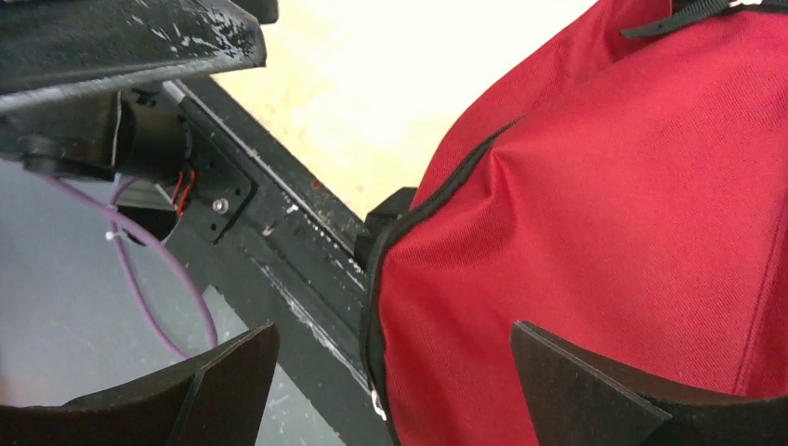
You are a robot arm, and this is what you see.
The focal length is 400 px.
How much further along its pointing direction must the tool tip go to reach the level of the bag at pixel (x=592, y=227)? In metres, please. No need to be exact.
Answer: 0.06m
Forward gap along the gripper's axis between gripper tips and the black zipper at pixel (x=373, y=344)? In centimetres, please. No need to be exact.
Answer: 5cm
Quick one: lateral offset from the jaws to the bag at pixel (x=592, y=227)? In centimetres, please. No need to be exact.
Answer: 10cm right
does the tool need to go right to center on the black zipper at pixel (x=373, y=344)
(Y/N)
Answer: N
